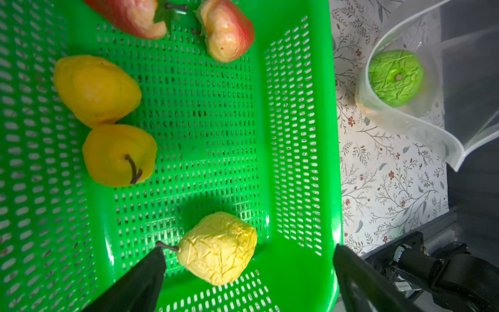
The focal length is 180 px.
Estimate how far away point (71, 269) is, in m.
0.14
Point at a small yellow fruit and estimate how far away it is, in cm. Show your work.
Location: (120, 148)
Edges: (119, 124), (119, 186)
Size in the image = 186 - 124 = 62 px
Physical size: about 5.0 cm
Distance from the camera = focal length * physical size / size in the image = 180 * 5.0 / 62 = 14.5 cm
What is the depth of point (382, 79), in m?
0.23
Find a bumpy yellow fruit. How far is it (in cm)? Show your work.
Location: (99, 92)
Edges: (73, 112), (114, 64)
Size in the image = sqrt((114 - 73)^2 + (112 - 64)^2) = 63 px
Physical size: about 4.9 cm
Distance from the camera = focal length * physical size / size in the image = 180 * 4.9 / 63 = 14.0 cm
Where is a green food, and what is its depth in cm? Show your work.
Location: (395, 68)
Edges: (384, 52), (409, 100)
Size in the image = sqrt((409 - 384)^2 + (100 - 52)^2) = 54 px
Physical size: about 6.8 cm
Distance from the camera = focal length * physical size / size in the image = 180 * 6.8 / 54 = 22.7 cm
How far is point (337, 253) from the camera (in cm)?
9.3
